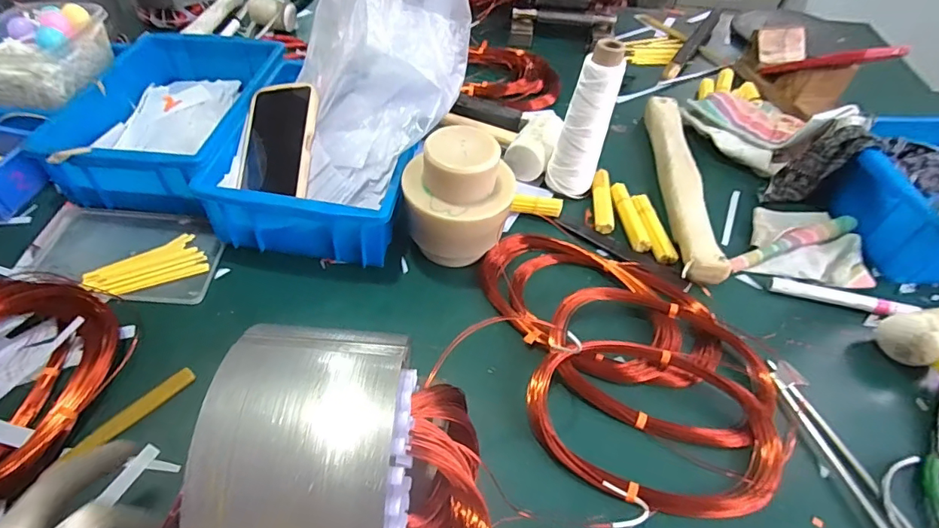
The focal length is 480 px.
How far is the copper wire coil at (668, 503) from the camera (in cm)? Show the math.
Opposite edges: (526, 389), (791, 455)
Actual size ≈ 23.3 cm
Size in pixels = √((791 - 526)² + (455 - 389)²) = 273 px
Depth = focal length · actual size / size in pixels = 480 · 23.3 / 273 = 41.0 cm
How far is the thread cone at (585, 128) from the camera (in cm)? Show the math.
Opposite edges: (616, 39), (561, 196)
Actual size ≈ 18.9 cm
Size in pixels = √((616 - 561)² + (196 - 39)²) = 166 px
Depth = focal length · actual size / size in pixels = 480 · 18.9 / 166 = 54.7 cm
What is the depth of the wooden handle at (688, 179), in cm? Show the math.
Opposite edges: (650, 98), (711, 285)
Actual size ≈ 24.3 cm
Size in pixels = √((711 - 650)² + (285 - 98)²) = 197 px
Depth = focal length · actual size / size in pixels = 480 · 24.3 / 197 = 59.2 cm
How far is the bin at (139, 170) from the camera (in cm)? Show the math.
Opposite edges: (27, 147), (281, 47)
Actual size ≈ 33.8 cm
Size in pixels = √((281 - 27)² + (147 - 47)²) = 273 px
Depth = focal length · actual size / size in pixels = 480 · 33.8 / 273 = 59.4 cm
